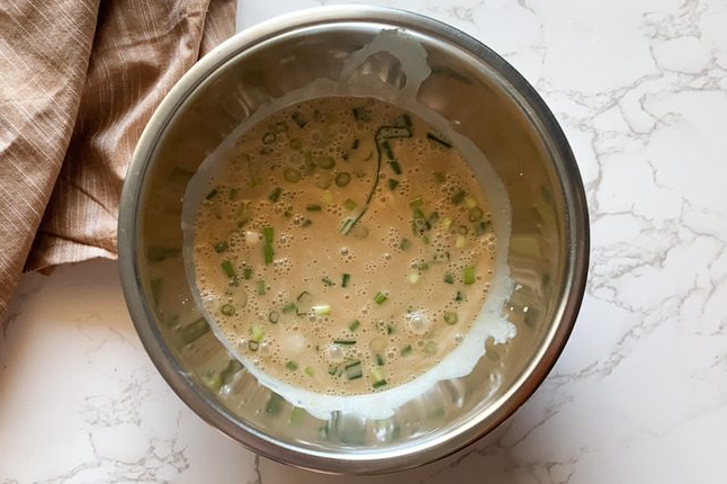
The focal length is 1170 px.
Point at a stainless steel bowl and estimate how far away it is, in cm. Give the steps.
Position in the image: (473, 117)
Endpoints: (118, 222), (588, 249)
Apparent size = sqrt((588 - 118)^2 + (249 - 222)^2) = 471 px
Real size ≈ 22.0 cm
Depth = focal length * real size / apparent size = 1170 * 22.0 / 471 = 54.6 cm
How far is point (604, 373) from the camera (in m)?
0.58
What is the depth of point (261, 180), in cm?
60.0
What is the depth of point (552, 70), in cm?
59.8
